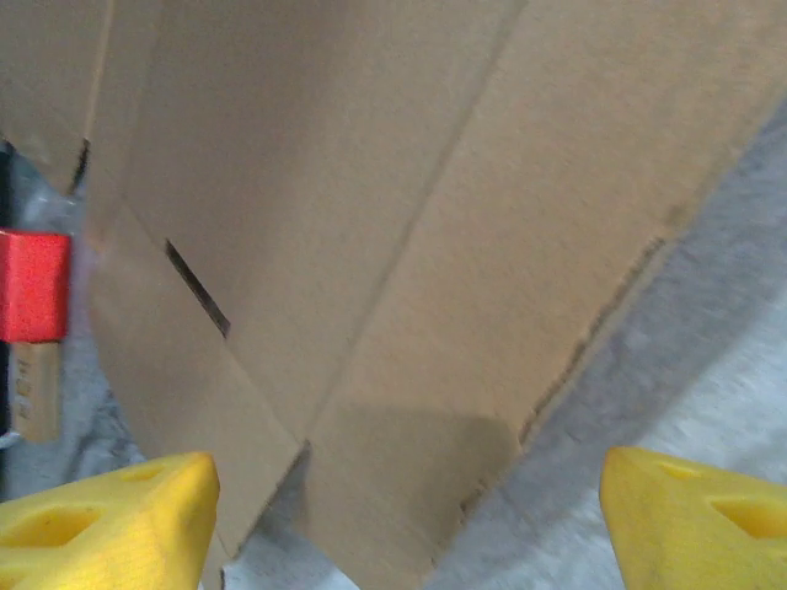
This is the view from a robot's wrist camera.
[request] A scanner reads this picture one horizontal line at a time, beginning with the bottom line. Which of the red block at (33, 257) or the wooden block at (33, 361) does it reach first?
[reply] The wooden block.
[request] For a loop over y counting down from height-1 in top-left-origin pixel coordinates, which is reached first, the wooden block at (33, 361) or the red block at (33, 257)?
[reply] The wooden block.
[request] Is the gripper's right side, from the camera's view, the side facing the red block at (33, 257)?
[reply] No.
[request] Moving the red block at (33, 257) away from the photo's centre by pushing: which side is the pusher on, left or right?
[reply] Right.
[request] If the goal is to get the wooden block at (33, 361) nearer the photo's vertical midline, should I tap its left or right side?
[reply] Left.
